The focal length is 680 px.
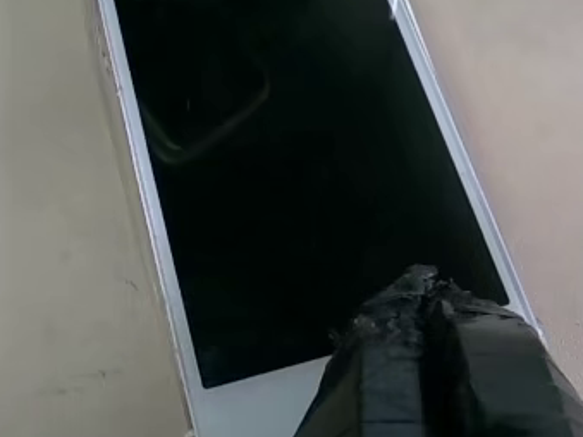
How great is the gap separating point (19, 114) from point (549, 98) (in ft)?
0.33

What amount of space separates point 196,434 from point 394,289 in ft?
0.12

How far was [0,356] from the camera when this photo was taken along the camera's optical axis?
4.43 inches

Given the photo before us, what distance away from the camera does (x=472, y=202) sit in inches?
4.52

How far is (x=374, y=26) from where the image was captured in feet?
0.42

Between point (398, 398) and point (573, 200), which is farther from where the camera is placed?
point (573, 200)

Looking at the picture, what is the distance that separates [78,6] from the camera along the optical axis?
5.36 inches

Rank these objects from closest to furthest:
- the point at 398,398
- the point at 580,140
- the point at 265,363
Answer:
the point at 398,398, the point at 265,363, the point at 580,140

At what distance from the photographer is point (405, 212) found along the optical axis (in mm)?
114

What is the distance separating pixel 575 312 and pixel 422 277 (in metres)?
0.04

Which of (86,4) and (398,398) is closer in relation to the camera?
(398,398)

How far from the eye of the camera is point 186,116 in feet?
0.40

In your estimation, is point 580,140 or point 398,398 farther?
point 580,140

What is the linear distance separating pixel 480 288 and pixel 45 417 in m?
0.07

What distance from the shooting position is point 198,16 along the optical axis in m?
0.13

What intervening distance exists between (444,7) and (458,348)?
0.298ft

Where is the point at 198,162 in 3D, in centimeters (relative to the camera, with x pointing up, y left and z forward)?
(0.9, 1.5, 11.7)

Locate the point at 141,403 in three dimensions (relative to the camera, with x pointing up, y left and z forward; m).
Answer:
(-0.030, 0.024, 0.110)

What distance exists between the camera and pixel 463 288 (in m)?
0.11

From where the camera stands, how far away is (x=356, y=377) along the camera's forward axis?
0.07 meters

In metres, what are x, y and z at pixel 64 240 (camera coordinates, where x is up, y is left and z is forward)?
(-0.004, 0.039, 0.119)

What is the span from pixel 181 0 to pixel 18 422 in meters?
0.08

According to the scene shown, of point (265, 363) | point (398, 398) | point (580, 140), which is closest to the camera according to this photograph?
point (398, 398)
